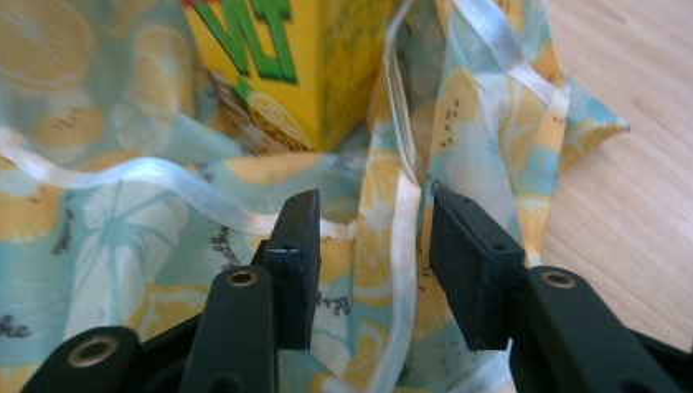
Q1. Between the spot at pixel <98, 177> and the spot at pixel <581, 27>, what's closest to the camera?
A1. spot at pixel <98, 177>

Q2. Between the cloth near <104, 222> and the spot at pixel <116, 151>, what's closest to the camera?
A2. cloth near <104, 222>

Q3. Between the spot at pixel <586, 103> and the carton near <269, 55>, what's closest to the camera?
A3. carton near <269, 55>

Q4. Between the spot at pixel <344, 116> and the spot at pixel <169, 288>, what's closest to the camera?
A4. spot at pixel <169, 288>

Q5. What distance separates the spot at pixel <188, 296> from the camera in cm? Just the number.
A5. 11.3

